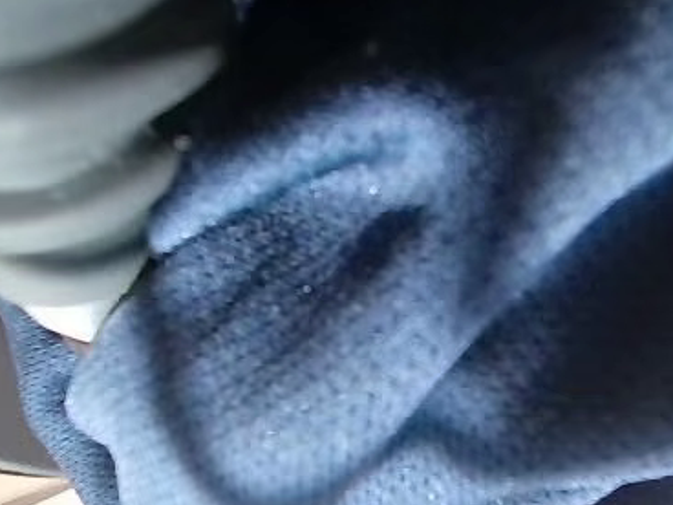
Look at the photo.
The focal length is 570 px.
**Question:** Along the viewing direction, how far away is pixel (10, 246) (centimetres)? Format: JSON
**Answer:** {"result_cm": 6.9}

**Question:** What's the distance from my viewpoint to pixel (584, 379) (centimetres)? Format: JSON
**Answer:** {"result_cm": 6.9}

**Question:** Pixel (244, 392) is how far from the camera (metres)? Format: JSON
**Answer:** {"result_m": 0.064}

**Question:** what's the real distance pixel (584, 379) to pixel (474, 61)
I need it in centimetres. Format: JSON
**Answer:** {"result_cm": 4.0}

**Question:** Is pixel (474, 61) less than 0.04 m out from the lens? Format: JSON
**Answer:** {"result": false}

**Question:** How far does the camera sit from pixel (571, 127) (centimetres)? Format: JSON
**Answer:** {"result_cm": 6.6}

